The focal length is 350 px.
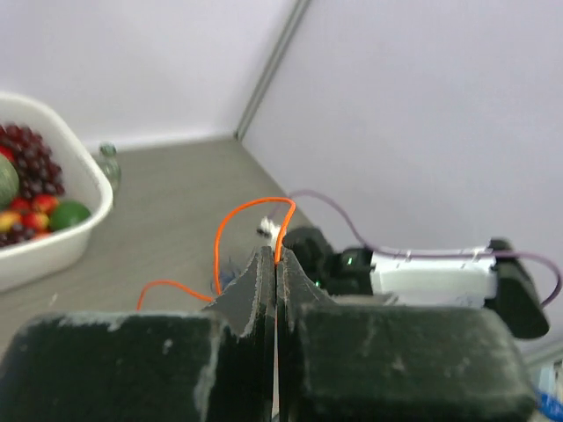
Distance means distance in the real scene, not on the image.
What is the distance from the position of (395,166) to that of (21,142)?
31.56 inches

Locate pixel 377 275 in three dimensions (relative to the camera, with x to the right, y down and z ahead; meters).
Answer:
(0.149, 0.098, 0.537)

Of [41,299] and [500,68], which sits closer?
[41,299]

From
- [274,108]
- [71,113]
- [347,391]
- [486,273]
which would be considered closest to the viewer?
[347,391]

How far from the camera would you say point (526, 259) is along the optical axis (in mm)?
741

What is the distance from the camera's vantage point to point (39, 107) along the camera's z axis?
2.087 ft

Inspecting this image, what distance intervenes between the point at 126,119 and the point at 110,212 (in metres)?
0.262

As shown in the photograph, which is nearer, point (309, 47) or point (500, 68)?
point (500, 68)

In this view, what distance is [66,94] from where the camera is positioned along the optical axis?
708mm

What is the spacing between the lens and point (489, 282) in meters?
0.481

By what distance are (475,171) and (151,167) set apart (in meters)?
0.772

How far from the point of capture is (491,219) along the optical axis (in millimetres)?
761

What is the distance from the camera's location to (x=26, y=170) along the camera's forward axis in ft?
2.015

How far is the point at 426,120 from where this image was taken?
80.3 cm

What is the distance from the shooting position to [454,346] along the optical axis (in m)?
0.032

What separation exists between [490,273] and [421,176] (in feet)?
1.327

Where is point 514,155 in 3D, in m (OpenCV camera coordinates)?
(0.479, -0.119, 0.706)
